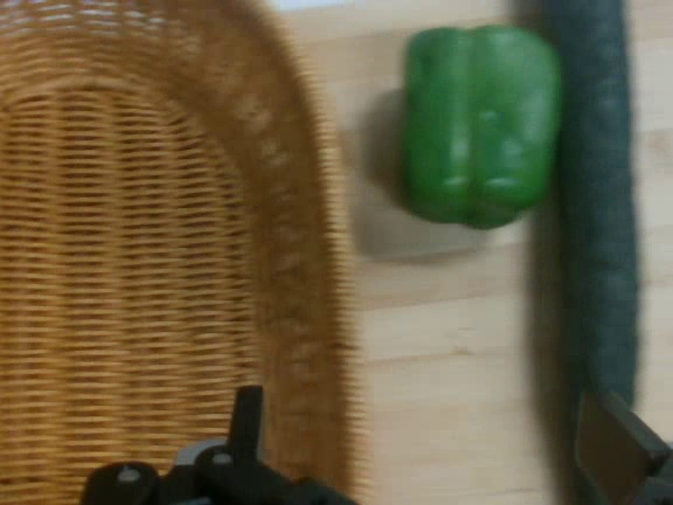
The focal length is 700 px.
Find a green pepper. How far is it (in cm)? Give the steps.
Location: (484, 84)
Edges: (480, 228), (484, 27)
Size in the image = sqrt((484 - 480)^2 + (228 - 27)^2) = 201 px
Physical size ≈ 8.5 cm
Depth = focal length * physical size / size in the image = 700 * 8.5 / 201 = 29.6 cm
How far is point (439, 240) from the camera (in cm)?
33.6
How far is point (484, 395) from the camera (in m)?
0.320
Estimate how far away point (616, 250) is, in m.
0.301
